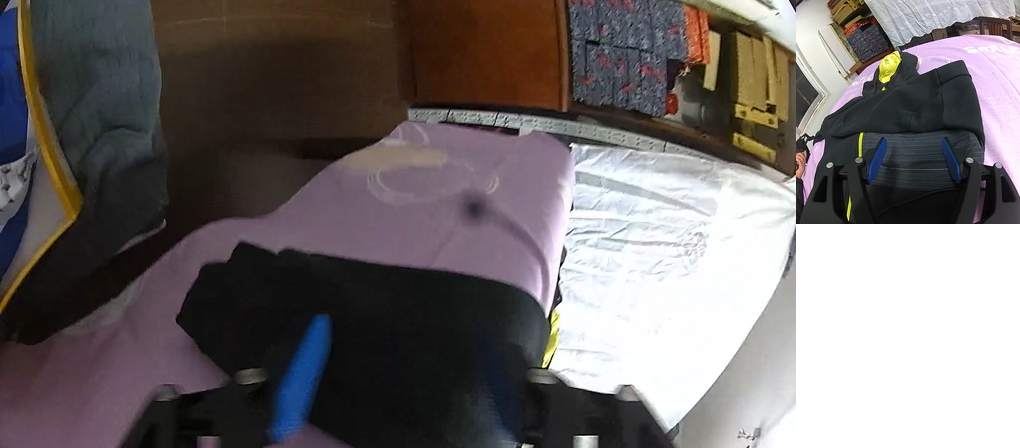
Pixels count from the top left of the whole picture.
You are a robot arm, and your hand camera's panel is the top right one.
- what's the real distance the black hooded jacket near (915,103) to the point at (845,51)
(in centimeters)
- My estimate is 153.0 centimeters.
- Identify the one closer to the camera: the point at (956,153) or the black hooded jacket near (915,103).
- The point at (956,153), I think.
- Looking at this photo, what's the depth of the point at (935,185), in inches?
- The depth is 3.4 inches.
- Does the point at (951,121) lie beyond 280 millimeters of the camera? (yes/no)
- no
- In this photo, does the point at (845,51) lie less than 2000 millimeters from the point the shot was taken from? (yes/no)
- yes
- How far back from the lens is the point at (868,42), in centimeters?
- Maybe 109.7 centimeters.
